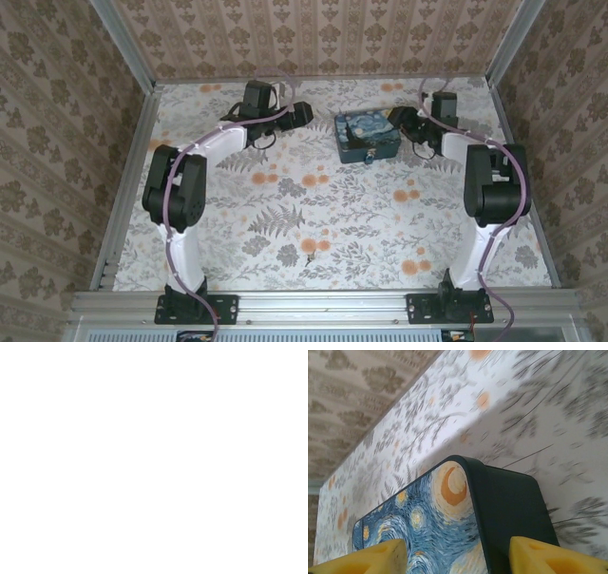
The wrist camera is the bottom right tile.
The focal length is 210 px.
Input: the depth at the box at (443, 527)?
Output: approximately 11.0 centimetres
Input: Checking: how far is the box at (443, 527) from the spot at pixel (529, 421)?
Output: approximately 10.9 centimetres
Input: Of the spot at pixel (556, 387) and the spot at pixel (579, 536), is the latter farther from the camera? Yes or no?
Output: no
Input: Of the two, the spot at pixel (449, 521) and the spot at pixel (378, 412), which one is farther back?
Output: the spot at pixel (378, 412)
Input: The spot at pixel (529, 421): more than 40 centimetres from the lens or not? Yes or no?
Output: no
